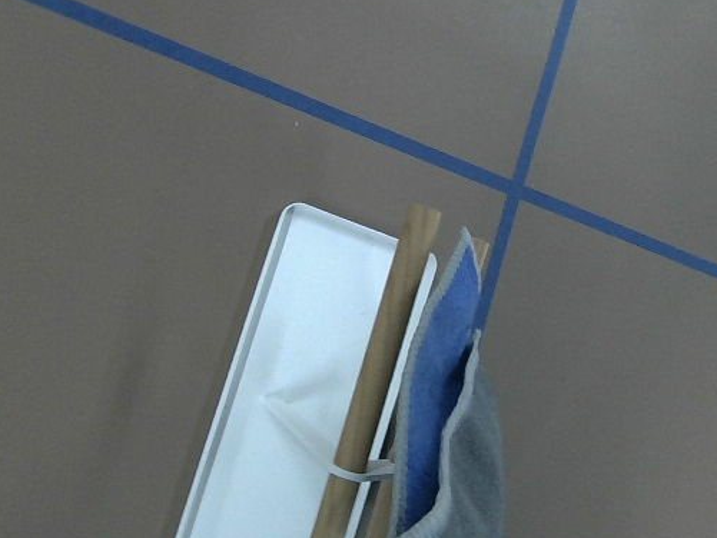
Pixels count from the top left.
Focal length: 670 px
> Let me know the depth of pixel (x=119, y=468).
~37.8cm.
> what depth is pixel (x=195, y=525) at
~39.1cm.
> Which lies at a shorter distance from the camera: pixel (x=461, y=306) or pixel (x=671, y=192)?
Pixel (x=461, y=306).
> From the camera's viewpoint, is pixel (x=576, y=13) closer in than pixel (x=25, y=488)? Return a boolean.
False
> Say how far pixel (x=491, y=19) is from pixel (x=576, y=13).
~6.8cm.
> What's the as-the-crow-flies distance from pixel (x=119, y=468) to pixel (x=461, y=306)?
~24.2cm.
